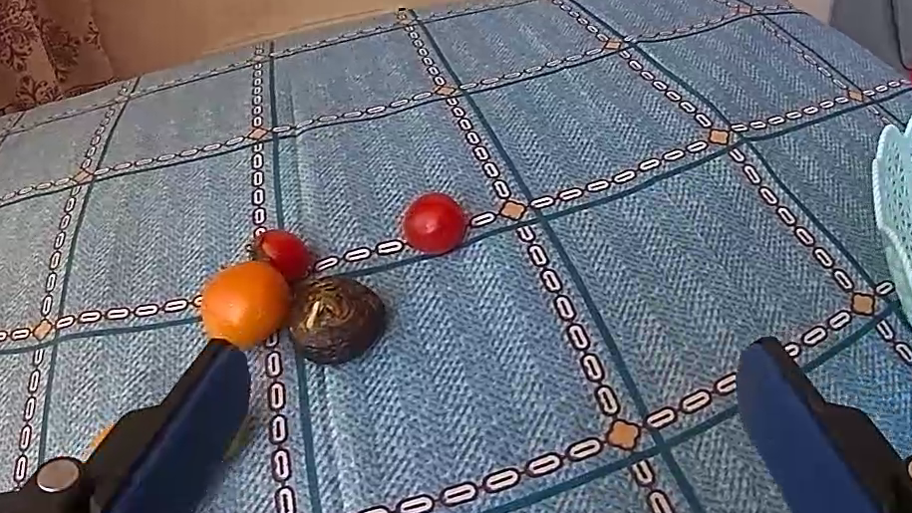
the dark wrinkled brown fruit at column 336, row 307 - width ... 41 mm.
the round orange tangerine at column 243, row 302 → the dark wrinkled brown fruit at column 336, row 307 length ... 40 mm.
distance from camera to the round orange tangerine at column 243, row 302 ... 236 mm.
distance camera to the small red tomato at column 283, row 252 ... 265 mm.
